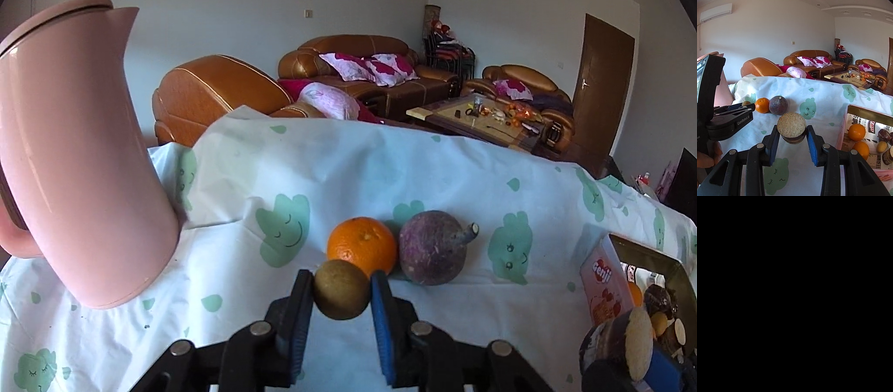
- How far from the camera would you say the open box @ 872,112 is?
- 170 millimeters.
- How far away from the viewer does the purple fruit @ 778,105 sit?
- 228 millimeters.
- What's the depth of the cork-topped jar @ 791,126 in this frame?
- 105 millimeters.
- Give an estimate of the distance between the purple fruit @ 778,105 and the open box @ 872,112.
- 238 millimeters.
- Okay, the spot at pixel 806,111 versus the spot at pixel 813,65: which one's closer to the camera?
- The spot at pixel 806,111.
